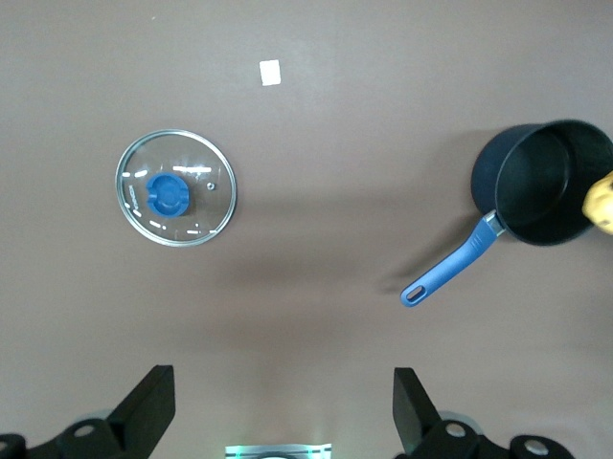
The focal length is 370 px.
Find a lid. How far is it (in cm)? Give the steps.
Pixel: (175, 188)
Edges: (116, 187), (235, 187)
Span in the image = 235 - 116 = 119 px
True span ~ 17.0 cm
Depth = focal length * true span / span in the image = 370 * 17.0 / 119 = 52.9 cm
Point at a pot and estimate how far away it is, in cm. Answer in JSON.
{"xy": [549, 181], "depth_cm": 56.6}
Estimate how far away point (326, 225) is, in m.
0.57
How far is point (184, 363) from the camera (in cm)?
62.2
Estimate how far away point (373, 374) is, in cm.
64.9
